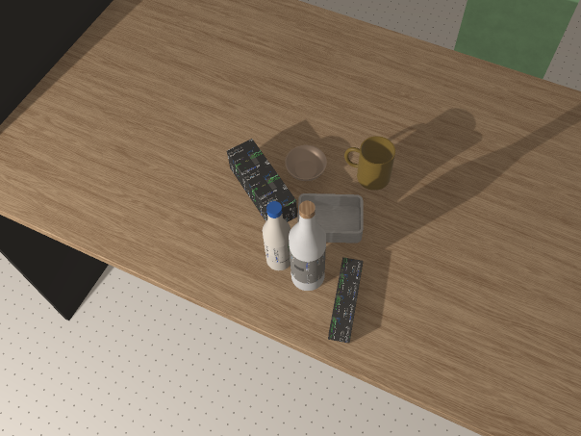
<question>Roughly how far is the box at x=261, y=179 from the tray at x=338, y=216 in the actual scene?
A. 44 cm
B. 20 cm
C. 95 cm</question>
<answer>B.</answer>
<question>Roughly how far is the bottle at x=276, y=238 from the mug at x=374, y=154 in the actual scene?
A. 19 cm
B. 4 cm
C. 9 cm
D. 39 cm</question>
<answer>D.</answer>
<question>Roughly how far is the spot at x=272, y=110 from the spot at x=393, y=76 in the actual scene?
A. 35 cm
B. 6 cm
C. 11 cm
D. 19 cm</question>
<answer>A.</answer>
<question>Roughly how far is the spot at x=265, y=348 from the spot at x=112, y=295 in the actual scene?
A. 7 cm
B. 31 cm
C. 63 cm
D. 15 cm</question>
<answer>C.</answer>
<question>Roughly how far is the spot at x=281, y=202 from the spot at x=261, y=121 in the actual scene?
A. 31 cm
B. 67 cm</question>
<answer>A.</answer>
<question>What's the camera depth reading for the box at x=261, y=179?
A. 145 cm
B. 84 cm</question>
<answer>A.</answer>
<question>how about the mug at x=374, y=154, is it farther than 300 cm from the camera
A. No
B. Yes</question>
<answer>A.</answer>
